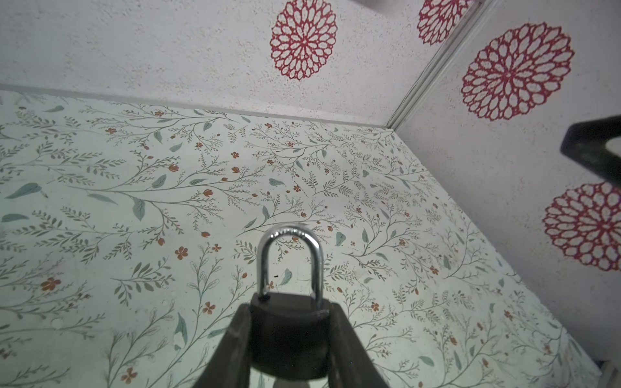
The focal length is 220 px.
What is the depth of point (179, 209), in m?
0.335
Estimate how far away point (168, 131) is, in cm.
42.5
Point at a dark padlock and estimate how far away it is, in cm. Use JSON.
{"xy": [289, 342], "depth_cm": 8.1}
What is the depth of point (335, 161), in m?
0.551
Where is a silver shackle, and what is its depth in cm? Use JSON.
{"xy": [309, 236], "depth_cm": 9.4}
